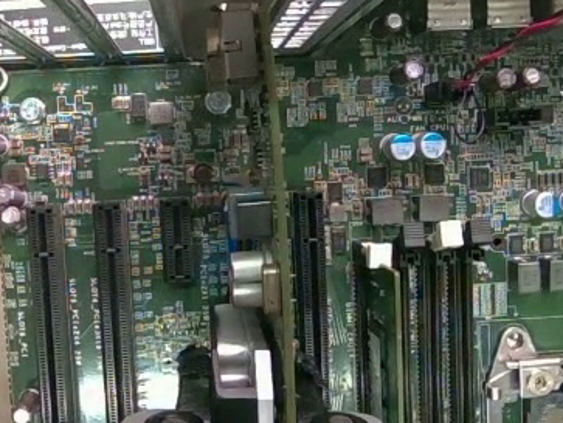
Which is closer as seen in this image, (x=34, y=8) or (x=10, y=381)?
(x=34, y=8)

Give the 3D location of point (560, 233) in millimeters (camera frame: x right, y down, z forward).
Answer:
(90, 7, 210)

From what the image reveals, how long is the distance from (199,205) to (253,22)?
0.247ft

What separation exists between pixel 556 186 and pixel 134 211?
13.6 cm

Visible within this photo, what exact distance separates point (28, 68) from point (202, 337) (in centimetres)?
10.1

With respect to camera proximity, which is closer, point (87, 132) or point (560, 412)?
point (87, 132)

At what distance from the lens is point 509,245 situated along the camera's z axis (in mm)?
208

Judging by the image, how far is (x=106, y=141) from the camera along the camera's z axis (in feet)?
0.61

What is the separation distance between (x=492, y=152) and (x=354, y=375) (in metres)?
0.09

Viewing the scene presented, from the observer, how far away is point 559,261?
0.20 m

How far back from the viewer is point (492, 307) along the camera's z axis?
20.9 centimetres

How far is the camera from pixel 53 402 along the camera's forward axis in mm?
189

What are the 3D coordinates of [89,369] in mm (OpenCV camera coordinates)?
(-61, 50, 191)

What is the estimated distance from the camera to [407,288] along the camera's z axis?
20.1 cm

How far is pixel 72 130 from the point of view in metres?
0.18

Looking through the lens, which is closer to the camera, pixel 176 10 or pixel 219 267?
pixel 176 10

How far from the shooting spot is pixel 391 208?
19.8 cm

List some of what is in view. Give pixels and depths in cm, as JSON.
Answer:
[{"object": "green motherboard", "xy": [104, 130], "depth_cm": 18.6}]
